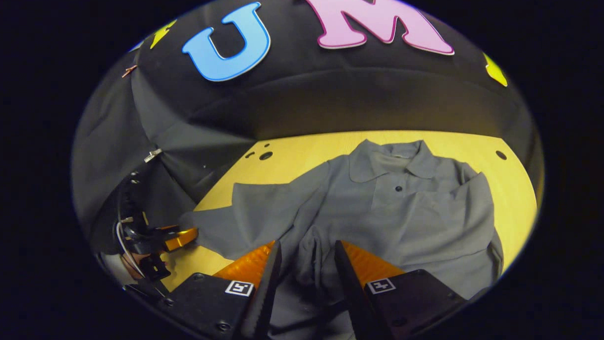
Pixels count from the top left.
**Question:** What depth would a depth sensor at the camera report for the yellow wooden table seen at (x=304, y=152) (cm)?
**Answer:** 49.5 centimeters

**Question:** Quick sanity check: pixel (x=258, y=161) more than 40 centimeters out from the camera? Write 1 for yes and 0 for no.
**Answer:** 1

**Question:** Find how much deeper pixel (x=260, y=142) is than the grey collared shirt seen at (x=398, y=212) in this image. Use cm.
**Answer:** 43.5 centimeters

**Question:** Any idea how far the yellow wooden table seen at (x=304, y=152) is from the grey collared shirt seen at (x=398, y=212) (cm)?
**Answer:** 34.2 centimeters

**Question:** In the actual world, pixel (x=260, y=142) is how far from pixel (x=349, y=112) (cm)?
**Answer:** 39.6 centimeters

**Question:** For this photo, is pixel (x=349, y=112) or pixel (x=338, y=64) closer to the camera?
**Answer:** pixel (x=338, y=64)

